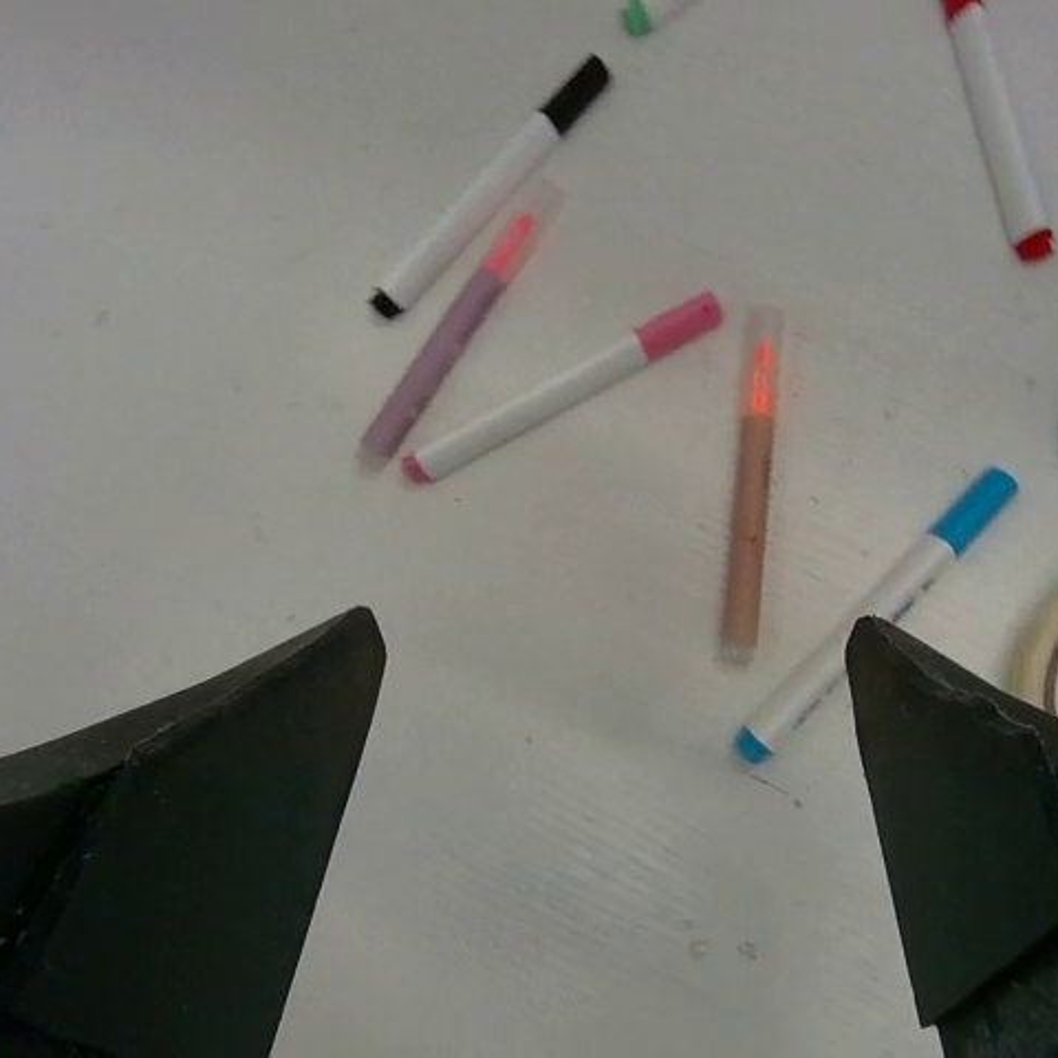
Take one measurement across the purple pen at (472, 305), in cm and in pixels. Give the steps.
Actual size ~ 12.2 cm
Edge pixels: (367, 461), (555, 184)
Size in pixels = sqrt((555 - 367)**2 + (461 - 184)**2) = 335 px
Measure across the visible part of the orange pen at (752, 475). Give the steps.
Actual size ~ 11.9 cm
Edge pixels: (738, 662), (766, 308)
Size in pixels = sqrt((766 - 738)**2 + (662 - 308)**2) = 355 px
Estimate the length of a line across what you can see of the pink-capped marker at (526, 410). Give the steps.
Actual size ~ 12.2 cm
Edge pixels: (409, 476), (719, 304)
Size in pixels = sqrt((719 - 409)**2 + (476 - 304)**2) = 355 px
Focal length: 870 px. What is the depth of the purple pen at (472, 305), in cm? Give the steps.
Depth = focal length * actual size / size in pixels = 870 * 12.2 / 335 = 31.7 cm
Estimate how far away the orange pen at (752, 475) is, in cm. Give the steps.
Depth = focal length * actual size / size in pixels = 870 * 11.9 / 355 = 29.2 cm
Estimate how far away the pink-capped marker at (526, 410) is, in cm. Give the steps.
Depth = focal length * actual size / size in pixels = 870 * 12.2 / 355 = 29.9 cm
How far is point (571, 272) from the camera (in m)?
0.310
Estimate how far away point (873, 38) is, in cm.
31.0
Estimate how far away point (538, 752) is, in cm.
28.7
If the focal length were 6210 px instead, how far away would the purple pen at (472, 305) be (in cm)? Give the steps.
Depth = focal length * actual size / size in pixels = 6210 * 12.2 / 335 = 226.2 cm
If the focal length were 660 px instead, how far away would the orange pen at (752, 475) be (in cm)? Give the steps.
Depth = focal length * actual size / size in pixels = 660 * 11.9 / 355 = 22.1 cm
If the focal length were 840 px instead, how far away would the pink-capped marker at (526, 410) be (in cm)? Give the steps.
Depth = focal length * actual size / size in pixels = 840 * 12.2 / 355 = 28.9 cm
